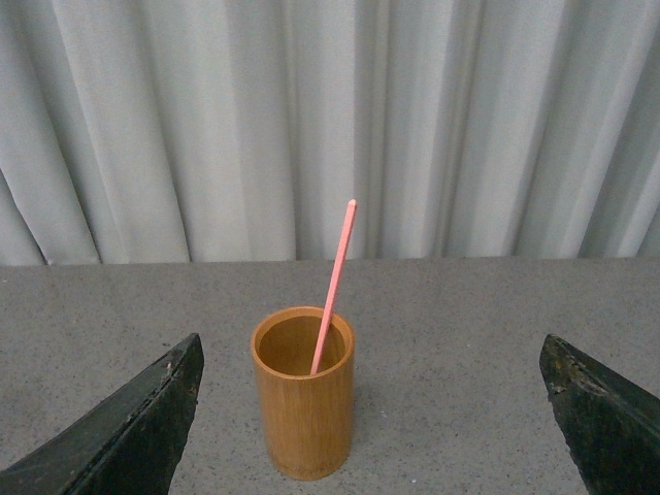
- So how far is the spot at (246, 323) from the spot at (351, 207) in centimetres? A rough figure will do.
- 26 centimetres
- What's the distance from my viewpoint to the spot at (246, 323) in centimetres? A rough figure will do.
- 53 centimetres
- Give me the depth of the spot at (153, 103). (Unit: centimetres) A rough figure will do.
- 54 centimetres
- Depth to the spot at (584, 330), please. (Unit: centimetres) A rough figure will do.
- 51 centimetres
